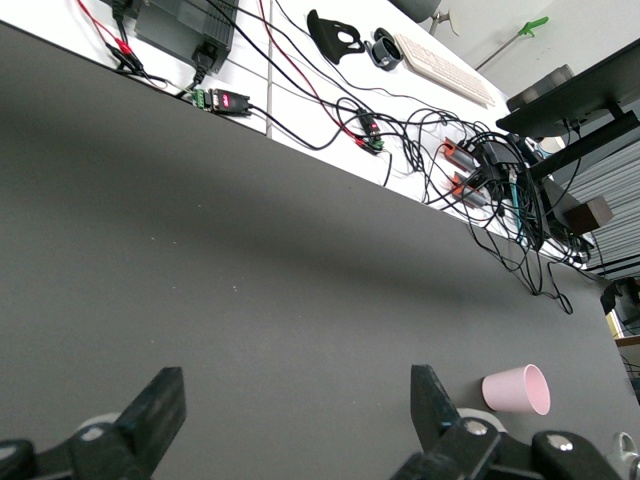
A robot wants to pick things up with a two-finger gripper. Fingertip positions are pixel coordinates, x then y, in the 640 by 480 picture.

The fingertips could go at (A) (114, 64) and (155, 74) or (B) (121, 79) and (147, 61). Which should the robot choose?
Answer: B

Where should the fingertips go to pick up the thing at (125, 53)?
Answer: [[120, 76], [145, 59]]

